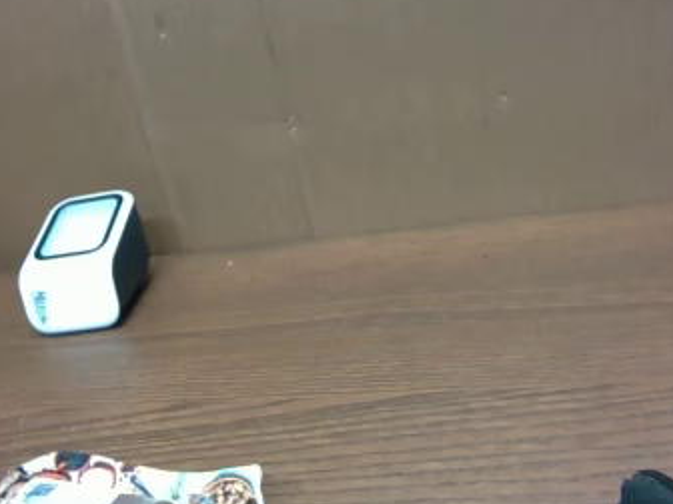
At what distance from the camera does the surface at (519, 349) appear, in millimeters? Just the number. 429
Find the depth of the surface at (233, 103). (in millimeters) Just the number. 612
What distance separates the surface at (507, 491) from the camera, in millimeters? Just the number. 322
